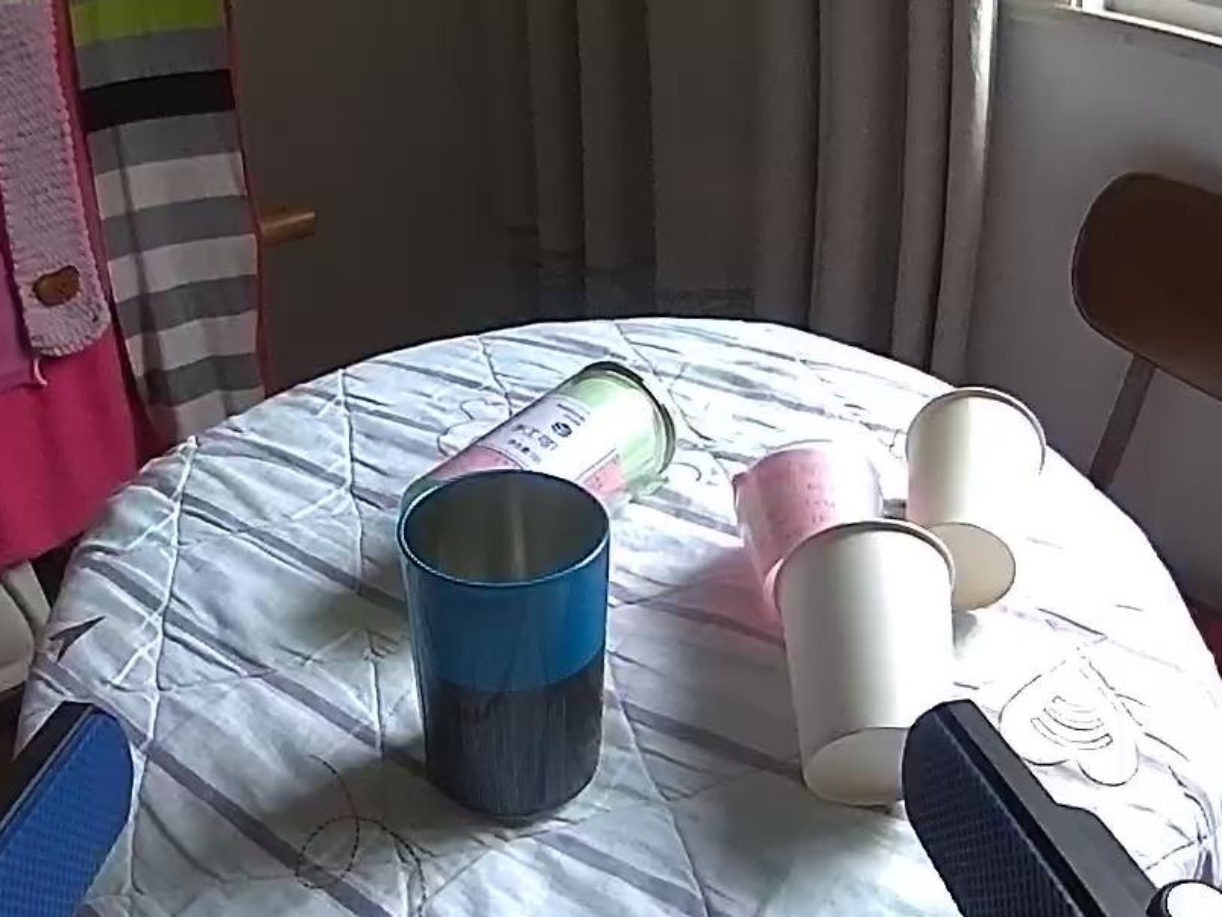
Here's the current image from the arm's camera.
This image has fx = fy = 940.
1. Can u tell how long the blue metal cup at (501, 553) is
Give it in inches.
4.7
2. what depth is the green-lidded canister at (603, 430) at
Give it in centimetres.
42.8
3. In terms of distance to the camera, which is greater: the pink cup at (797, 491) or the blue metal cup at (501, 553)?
pink cup
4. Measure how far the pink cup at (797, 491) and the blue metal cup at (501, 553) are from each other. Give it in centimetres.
14.4
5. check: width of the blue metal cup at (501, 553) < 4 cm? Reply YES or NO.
NO
